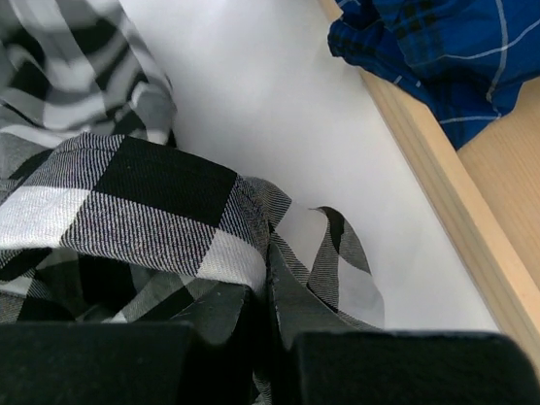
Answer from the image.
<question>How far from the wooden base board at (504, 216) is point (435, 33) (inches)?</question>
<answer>I'd say 6.7 in.</answer>
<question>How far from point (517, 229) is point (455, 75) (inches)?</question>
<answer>I'd say 5.5 in.</answer>
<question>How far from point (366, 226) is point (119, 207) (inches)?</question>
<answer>I'd say 10.3 in.</answer>
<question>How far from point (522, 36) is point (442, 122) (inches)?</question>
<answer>I'd say 3.6 in.</answer>
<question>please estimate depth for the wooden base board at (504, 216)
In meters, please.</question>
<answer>That's 0.320 m.</answer>
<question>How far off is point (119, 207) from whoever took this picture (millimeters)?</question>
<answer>Somewhere near 109 mm.</answer>
